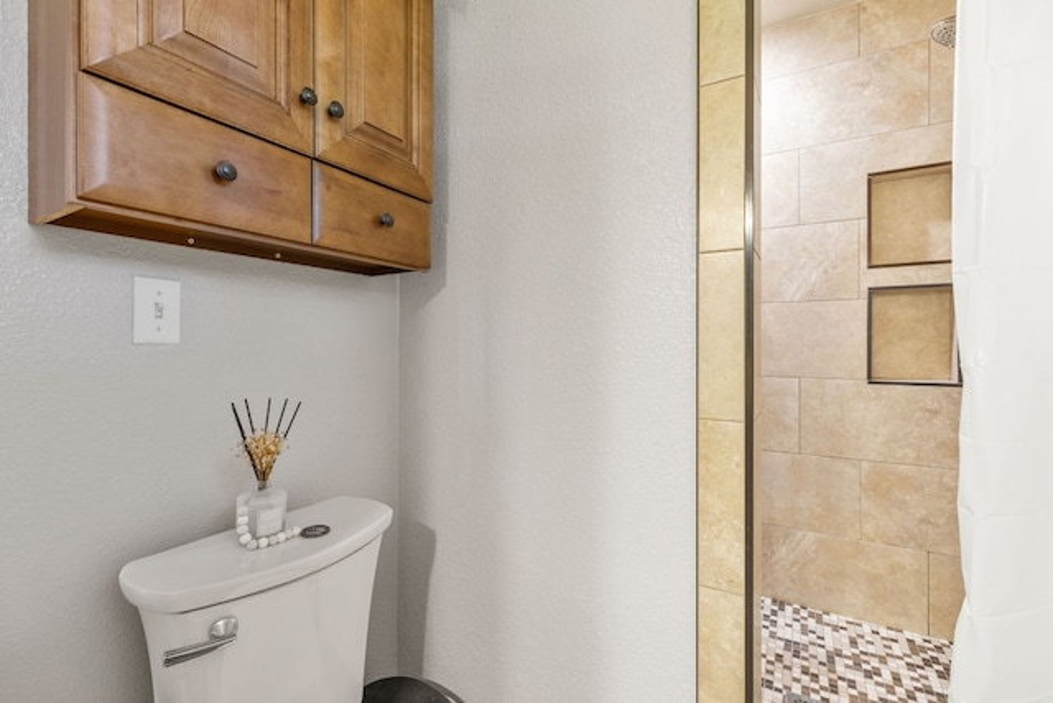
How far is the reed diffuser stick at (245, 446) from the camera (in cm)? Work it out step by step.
Opposite edges: (231, 402), (258, 480)
Real size: about 14.4 cm
Size in pixels = sqrt((258 - 231)^2 + (480 - 402)^2) = 83 px
Focal length: about 530 px
Depth = focal length * real size / size in pixels = 530 * 14.4 / 83 = 92.0 cm
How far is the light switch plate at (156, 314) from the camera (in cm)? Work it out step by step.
Opposite edges: (156, 278), (156, 344)
Real size: about 10.8 cm
Size in pixels = 344 - 278 = 66 px
Depth = focal length * real size / size in pixels = 530 * 10.8 / 66 = 86.7 cm
